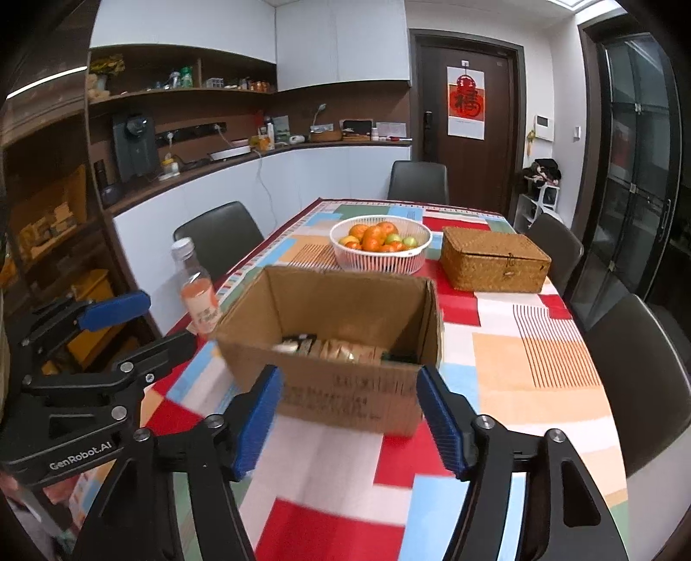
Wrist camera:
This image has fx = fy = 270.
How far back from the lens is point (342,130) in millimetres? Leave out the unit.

1819

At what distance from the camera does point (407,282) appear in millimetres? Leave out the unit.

329

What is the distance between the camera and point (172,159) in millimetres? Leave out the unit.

1112

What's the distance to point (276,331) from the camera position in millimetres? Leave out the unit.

410

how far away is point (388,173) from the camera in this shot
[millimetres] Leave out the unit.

1811

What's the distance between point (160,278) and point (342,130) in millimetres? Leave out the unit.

1708

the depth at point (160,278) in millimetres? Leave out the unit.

905

